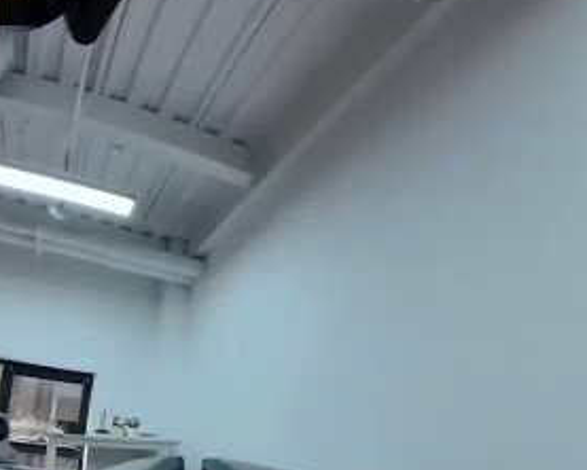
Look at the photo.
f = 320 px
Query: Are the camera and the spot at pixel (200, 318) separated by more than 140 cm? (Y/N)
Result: Y.
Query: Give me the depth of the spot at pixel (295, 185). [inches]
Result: 93.8 in.
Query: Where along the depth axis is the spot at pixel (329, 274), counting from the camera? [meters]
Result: 1.865 m.
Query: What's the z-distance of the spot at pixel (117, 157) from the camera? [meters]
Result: 2.601 m.
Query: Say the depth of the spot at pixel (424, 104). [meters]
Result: 1.628 m.
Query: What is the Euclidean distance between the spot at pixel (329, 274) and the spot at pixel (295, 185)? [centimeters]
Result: 79.7 cm.
